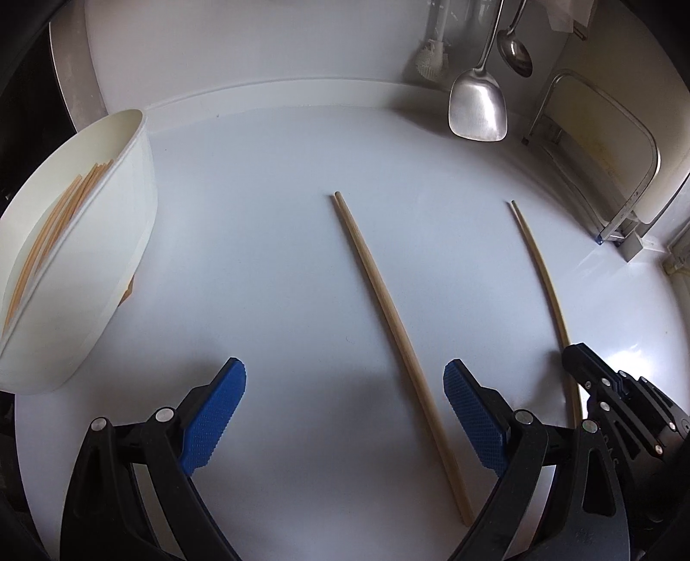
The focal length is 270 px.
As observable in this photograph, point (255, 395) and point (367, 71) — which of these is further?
point (367, 71)

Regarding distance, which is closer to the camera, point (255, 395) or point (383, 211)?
point (255, 395)

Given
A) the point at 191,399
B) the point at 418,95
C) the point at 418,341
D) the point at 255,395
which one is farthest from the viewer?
the point at 418,95

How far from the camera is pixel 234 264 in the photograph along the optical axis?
15.8 cm

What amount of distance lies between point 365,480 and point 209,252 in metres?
0.165

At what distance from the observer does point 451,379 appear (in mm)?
102

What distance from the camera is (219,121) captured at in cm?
26.5

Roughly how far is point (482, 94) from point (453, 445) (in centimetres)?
33.9

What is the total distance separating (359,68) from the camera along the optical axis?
0.255 metres

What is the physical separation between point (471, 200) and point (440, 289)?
10.7cm

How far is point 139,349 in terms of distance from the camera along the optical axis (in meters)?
0.123

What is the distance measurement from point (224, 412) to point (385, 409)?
0.251ft

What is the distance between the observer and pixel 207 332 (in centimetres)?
13.4

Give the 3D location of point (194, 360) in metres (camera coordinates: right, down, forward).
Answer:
(-0.082, 0.040, 0.125)

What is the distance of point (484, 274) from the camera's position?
6.65 inches

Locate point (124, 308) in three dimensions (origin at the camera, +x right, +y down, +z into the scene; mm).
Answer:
(-150, 13, 135)

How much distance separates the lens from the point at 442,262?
17.0 cm

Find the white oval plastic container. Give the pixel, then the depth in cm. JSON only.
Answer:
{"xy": [125, 241], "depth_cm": 11.9}
